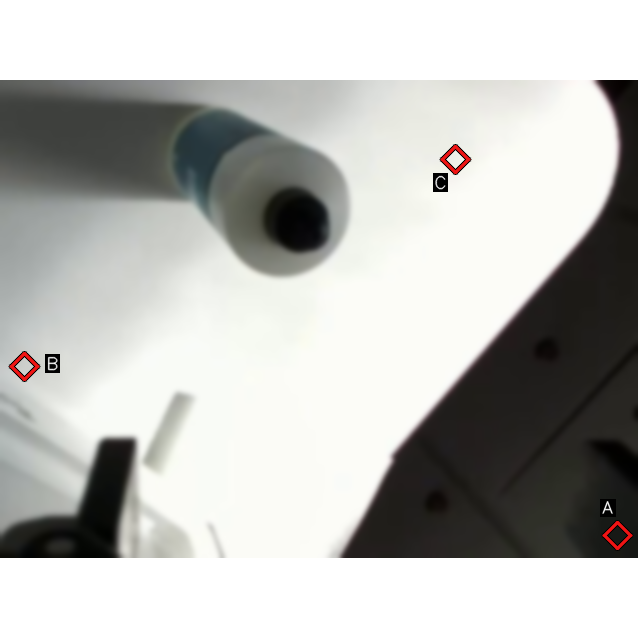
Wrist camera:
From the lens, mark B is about 542 mm away.
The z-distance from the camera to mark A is 149 mm.
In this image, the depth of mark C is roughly 597 mm.
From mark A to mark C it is 474 mm.
